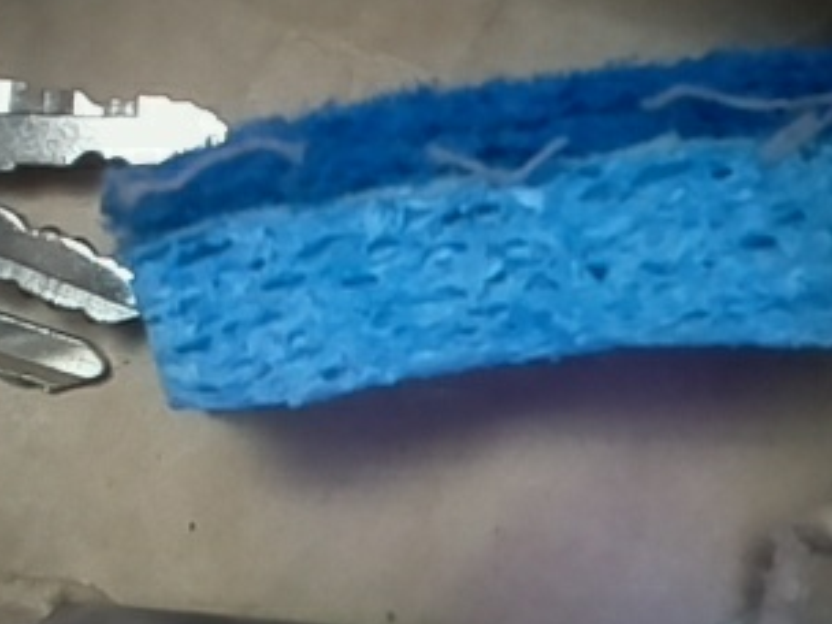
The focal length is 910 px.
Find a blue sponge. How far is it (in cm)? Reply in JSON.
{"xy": [754, 198], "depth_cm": 6.2}
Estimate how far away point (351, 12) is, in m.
0.088
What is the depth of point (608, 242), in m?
0.061
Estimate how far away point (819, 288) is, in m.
0.062
